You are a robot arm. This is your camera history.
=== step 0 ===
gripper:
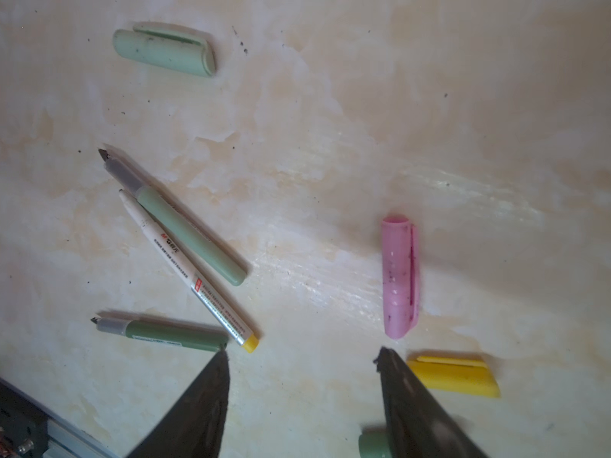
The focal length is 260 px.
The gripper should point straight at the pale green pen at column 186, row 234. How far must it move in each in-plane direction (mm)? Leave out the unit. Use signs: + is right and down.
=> -69, -9
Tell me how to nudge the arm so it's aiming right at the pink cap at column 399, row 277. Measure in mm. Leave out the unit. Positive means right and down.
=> 46, -10
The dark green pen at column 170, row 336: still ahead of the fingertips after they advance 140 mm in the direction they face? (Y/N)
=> N
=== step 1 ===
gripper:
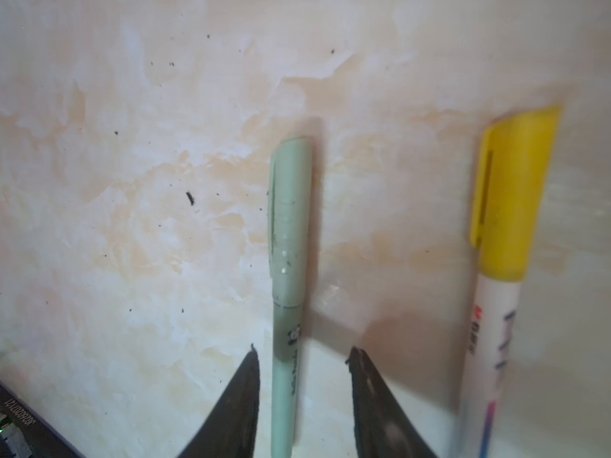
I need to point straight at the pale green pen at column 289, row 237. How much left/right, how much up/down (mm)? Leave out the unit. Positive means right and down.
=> -4, -39
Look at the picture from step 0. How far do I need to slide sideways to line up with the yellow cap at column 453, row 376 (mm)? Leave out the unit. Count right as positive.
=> 76
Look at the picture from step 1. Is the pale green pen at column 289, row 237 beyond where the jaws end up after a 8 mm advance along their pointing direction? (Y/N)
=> Y
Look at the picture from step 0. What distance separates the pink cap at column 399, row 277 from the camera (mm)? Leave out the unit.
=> 120
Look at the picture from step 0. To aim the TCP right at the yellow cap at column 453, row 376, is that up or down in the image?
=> down
